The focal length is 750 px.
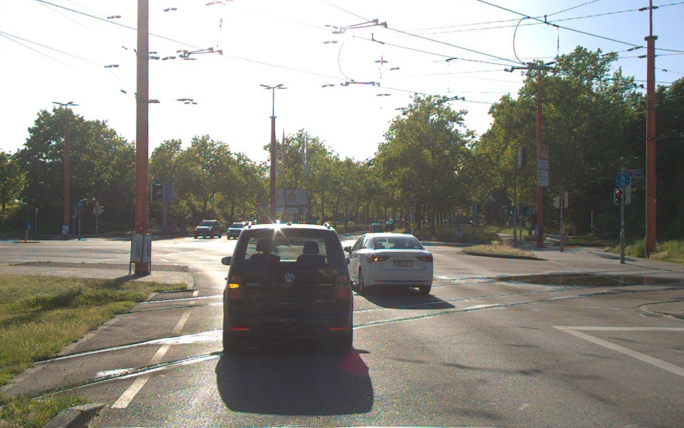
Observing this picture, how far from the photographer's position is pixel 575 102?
7166cm

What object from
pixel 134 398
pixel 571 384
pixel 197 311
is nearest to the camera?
pixel 134 398

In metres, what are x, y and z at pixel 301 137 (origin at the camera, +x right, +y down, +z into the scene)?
(-4.17, -7.51, 77.73)

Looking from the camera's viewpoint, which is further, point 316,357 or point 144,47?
point 144,47

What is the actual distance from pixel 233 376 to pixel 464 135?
7240 centimetres

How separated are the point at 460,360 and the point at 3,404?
5253 mm

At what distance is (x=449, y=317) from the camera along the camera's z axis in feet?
47.2

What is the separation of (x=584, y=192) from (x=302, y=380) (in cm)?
7178

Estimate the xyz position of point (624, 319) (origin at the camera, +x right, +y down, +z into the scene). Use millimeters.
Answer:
(5421, 1933, 14496)

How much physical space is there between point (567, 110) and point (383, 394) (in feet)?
222

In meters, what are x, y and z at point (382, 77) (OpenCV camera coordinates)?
(1.15, -3.65, 21.20)

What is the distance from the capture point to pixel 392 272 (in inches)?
695

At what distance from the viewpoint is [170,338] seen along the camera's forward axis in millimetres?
11108

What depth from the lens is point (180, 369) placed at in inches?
340

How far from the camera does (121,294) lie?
16.4 metres

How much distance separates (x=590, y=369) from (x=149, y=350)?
552 centimetres

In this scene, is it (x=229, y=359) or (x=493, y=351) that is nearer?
(x=229, y=359)

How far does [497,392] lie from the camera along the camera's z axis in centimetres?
748

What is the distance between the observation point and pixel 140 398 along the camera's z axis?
274 inches

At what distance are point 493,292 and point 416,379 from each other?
40.4 feet

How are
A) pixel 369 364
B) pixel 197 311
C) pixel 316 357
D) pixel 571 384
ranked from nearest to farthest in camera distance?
pixel 571 384 → pixel 369 364 → pixel 316 357 → pixel 197 311

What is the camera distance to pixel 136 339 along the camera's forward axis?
11.0m

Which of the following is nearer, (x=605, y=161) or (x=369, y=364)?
(x=369, y=364)
